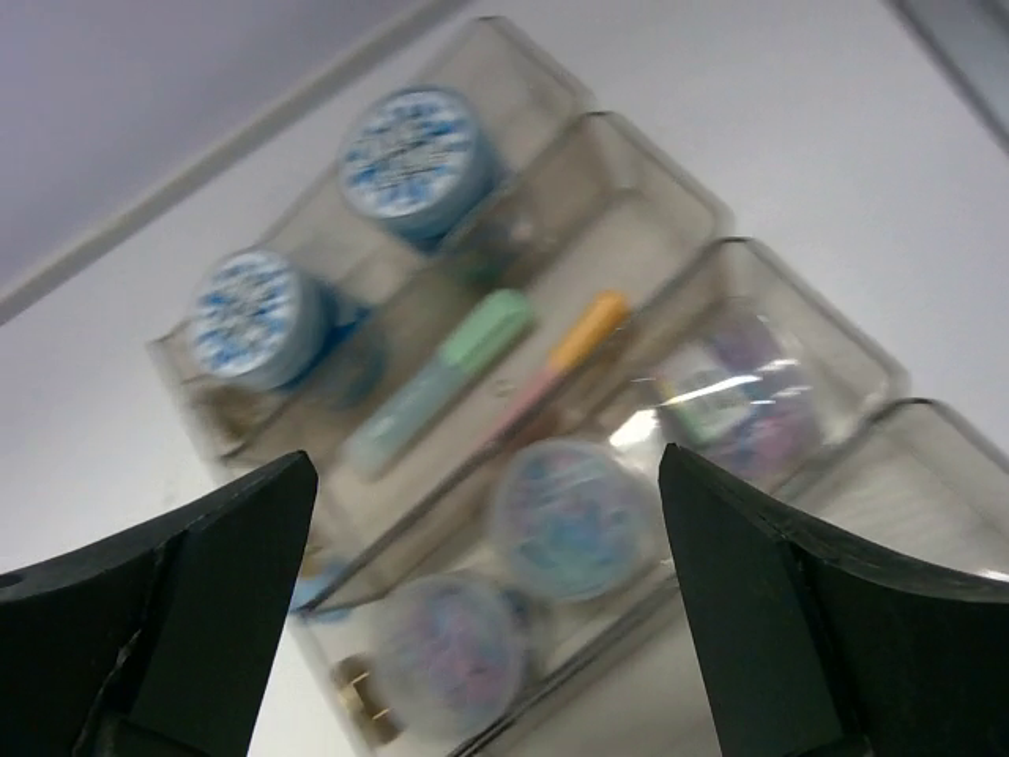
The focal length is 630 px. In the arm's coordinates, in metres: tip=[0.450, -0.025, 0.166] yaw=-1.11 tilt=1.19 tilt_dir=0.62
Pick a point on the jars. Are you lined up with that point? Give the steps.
Jars: pixel (489, 615)
Spot straight below the gripper: (587, 497)
Error right in the picture: about -0.038 m
Error up in the picture: about -0.041 m
Picture right, in the arm's axes = (cos(yaw), sin(yaw)) = (cos(-1.11), sin(-1.11)) = (0.445, -0.896)
Picture up, in the arm's axes = (-sin(yaw), cos(yaw)) = (0.896, 0.445)
Move = error right * picture right + error up * picture up = -0.038 * (0.445, -0.896) + (-0.041) * (0.896, 0.445) = (-0.054, 0.016) m
Goal = tip + move = (0.450, -0.025) + (-0.054, 0.016) = (0.396, -0.009) m
Distance to move = sqrt((-0.054)^2 + 0.016^2) = 0.056 m
Lined up (within 0.02 m)? 0.056 >= 0.02, so no
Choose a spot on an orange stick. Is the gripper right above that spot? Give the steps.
Orange stick: pixel (571, 354)
Spot straight below the gripper: (587, 497)
Error right in the picture: about -0.010 m
Error up in the picture: about 0.064 m
Picture right, in the arm's axes = (cos(yaw), sin(yaw)) = (cos(-1.11), sin(-1.11)) = (0.445, -0.896)
Picture up, in the arm's axes = (-sin(yaw), cos(yaw)) = (0.896, 0.445)
Move = error right * picture right + error up * picture up = -0.010 * (0.445, -0.896) + 0.064 * (0.896, 0.445) = (0.053, 0.037) m
Goal = tip + move = (0.450, -0.025) + (0.053, 0.037) = (0.503, 0.012) m
Distance to move = sqrt(0.053^2 + 0.037^2) = 0.065 m
Lined up (within 0.02 m)? 0.065 >= 0.02, so no
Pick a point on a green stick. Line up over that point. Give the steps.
Green stick: pixel (442, 387)
Spot straight below the gripper: (587, 497)
Error right in the picture: about -0.076 m
Error up in the picture: about 0.059 m
Picture right, in the arm's axes = (cos(yaw), sin(yaw)) = (cos(-1.11), sin(-1.11)) = (0.445, -0.896)
Picture up, in the arm's axes = (-sin(yaw), cos(yaw)) = (0.896, 0.445)
Move = error right * picture right + error up * picture up = -0.076 * (0.445, -0.896) + 0.059 * (0.896, 0.445) = (0.019, 0.094) m
Goal = tip + move = (0.450, -0.025) + (0.019, 0.094) = (0.469, 0.069) m
Distance to move = sqrt(0.019^2 + 0.094^2) = 0.096 m
Lined up to begin with (within 0.02 m)? 0.096 >= 0.02, so no
